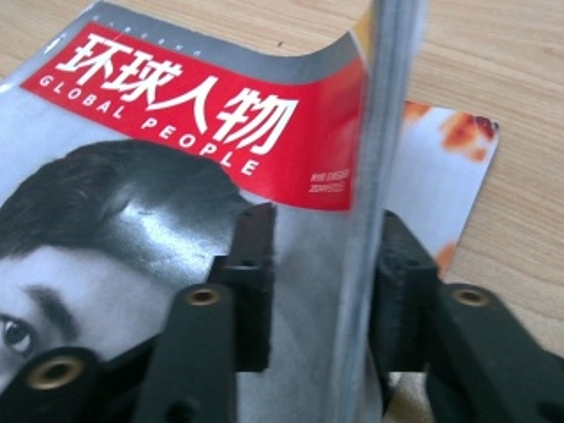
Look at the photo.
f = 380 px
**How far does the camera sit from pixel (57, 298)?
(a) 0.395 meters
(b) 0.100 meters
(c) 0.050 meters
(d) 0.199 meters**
b

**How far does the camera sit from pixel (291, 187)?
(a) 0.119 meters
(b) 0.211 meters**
a

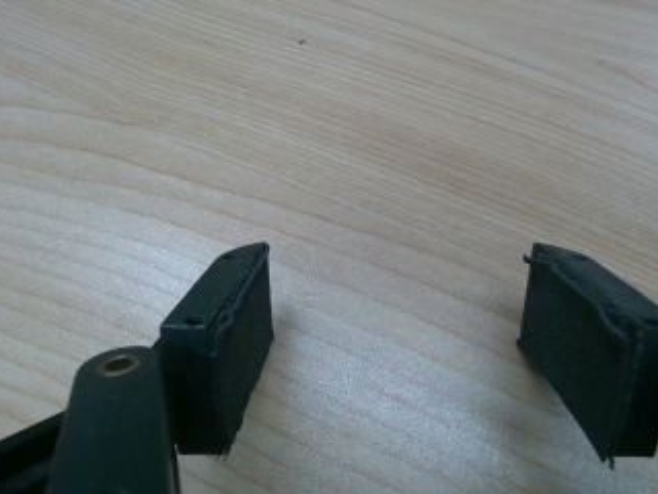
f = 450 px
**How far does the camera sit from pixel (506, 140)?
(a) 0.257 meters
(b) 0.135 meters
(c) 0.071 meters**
b

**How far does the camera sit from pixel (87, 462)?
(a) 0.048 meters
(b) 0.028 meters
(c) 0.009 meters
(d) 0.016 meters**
a

